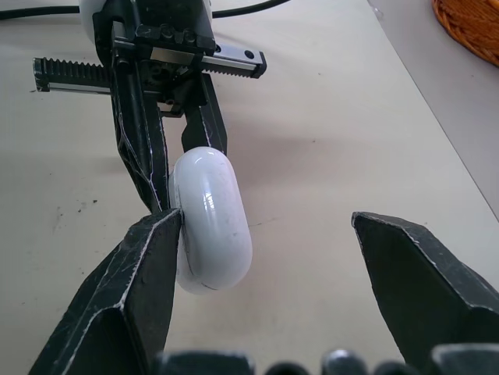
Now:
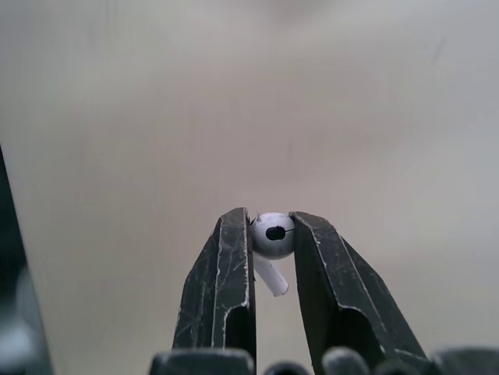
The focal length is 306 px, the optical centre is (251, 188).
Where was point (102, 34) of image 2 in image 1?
[56, 211]
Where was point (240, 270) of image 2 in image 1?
on the gripper
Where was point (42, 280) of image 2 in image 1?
out of view
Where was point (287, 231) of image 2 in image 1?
moved
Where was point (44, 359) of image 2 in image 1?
out of view
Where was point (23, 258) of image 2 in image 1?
out of view
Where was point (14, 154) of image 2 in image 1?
out of view
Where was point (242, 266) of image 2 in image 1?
on the gripper
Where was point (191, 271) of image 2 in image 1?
on the gripper
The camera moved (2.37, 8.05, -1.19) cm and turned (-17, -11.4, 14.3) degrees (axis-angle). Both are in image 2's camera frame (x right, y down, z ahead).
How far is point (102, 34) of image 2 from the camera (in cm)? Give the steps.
Same point in image 1: (56, 211)
Lens distortion: small
Corrected for the turn = (56, 211) rotated by (17, 11.4, -14.3) degrees = (132, 158)
Disparity in y = 158 - 34 = 124 px
Pixels from centre = 158 - 188 = -30 px
Depth = (focal length × move down - pixels from centre × move ahead) / disparity = (306 × 8.05 - (-30) × (-1.19)) / 124 = (2463.3 - 35.7) / 124 = 2427.6 / 124 = 19.6 cm
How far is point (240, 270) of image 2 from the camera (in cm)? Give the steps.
Same point in image 1: it moves with the camera, so can't triangulate
Depth by eye ≈ 6.5 cm
